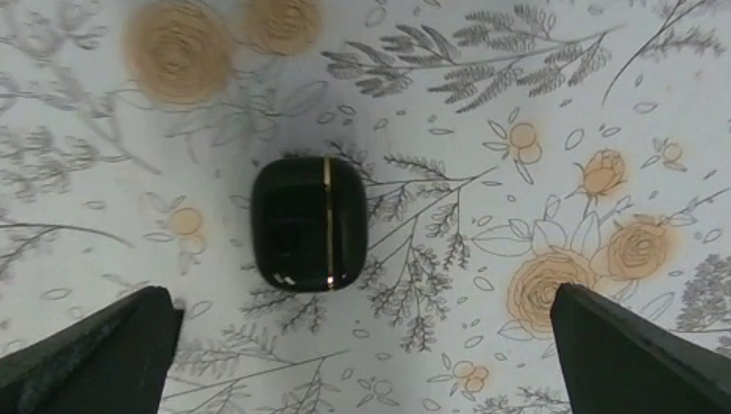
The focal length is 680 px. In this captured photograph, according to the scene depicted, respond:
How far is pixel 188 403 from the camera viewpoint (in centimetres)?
29.6

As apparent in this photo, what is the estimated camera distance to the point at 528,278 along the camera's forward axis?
290 millimetres

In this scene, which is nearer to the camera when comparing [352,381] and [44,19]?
[44,19]

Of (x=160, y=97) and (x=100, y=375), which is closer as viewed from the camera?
(x=100, y=375)

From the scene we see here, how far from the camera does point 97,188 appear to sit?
26.4 centimetres

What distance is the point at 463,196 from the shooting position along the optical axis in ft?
0.907

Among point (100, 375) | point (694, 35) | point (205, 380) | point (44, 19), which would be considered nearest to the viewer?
point (100, 375)

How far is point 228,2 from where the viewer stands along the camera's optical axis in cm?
24.7

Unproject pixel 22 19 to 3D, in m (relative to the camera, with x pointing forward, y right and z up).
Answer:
(0.243, -0.124, 0.068)

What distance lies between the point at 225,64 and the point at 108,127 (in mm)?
51

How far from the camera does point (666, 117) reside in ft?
0.897

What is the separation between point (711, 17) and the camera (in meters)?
0.262

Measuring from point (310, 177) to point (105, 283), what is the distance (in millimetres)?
99

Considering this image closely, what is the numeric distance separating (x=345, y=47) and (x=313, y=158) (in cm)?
4.3

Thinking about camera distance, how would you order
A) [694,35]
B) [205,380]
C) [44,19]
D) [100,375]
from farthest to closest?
[205,380] → [694,35] → [44,19] → [100,375]

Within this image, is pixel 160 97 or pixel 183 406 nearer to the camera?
pixel 160 97

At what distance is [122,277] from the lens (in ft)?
0.904

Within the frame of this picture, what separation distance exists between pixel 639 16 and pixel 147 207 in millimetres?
206

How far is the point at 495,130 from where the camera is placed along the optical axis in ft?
0.883

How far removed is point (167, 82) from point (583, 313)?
7.22 inches

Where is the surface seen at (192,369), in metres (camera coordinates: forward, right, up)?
(0.291, -0.075, -0.070)

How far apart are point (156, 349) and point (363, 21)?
0.157 meters

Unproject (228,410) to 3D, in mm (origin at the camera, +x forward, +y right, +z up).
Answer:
(299, -61, -90)
